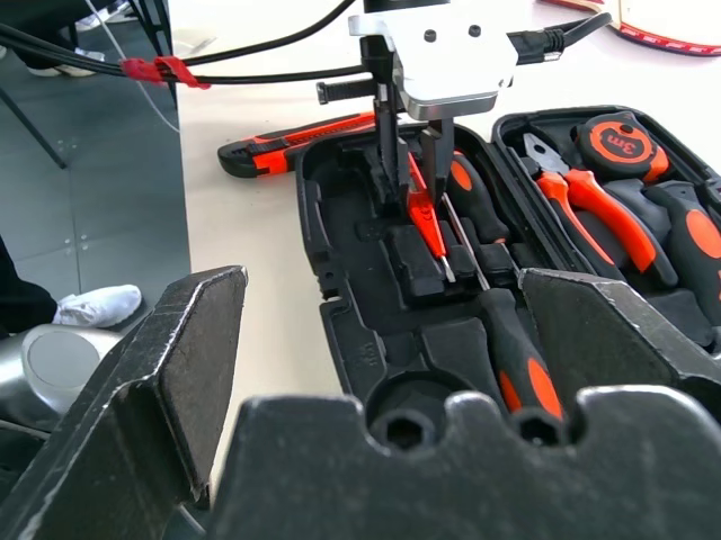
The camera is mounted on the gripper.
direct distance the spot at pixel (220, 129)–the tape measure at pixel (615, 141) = 299mm
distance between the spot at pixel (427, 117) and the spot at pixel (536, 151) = 159mm
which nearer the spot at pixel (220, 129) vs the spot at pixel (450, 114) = the spot at pixel (450, 114)
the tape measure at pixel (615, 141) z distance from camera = 320mm
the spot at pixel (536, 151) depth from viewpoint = 329mm
